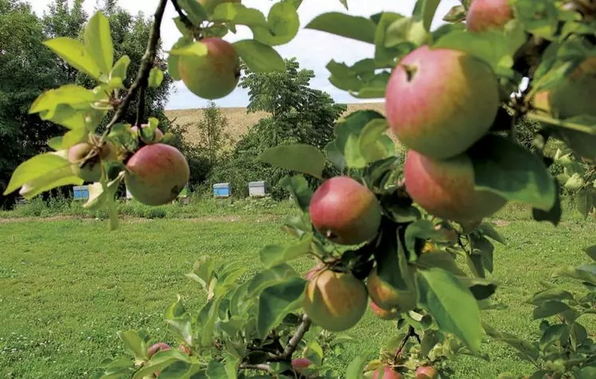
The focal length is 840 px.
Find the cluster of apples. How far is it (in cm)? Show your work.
Pixel: (141, 167)
Opposite edges: (68, 151), (189, 177)
Span in pixels = √((189 − 68)² + (177 − 151)²) = 124 px
True span ≈ 11.5 cm
Depth = focal length × true span ÷ span in pixels = 840 × 11.5 ÷ 124 = 77.9 cm
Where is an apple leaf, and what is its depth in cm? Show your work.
Pixel: (512, 172)
Opposite edges: (471, 147), (555, 200)
Span in pixels = √((555 − 471)² + (200 − 147)²) = 99 px
True span ≈ 6.5 cm
Depth = focal length × true span ÷ span in pixels = 840 × 6.5 ÷ 99 = 55.2 cm
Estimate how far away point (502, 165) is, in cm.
55.4
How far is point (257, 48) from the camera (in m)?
0.780
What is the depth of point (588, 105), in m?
0.568
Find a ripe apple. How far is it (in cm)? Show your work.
Pixel: (440, 101)
Opposite edges: (387, 116), (497, 86)
Span in pixels = √((497 − 387)² + (116 − 86)²) = 114 px
True span ≈ 7.3 cm
Depth = focal length × true span ÷ span in pixels = 840 × 7.3 ÷ 114 = 53.8 cm
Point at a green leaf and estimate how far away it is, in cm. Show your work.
Pixel: (451, 305)
Opposite edges: (424, 270), (479, 346)
Span in pixels = √((479 − 424)² + (346 − 270)²) = 94 px
True span ≈ 7.0 cm
Depth = focal length × true span ÷ span in pixels = 840 × 7.0 ÷ 94 = 62.6 cm
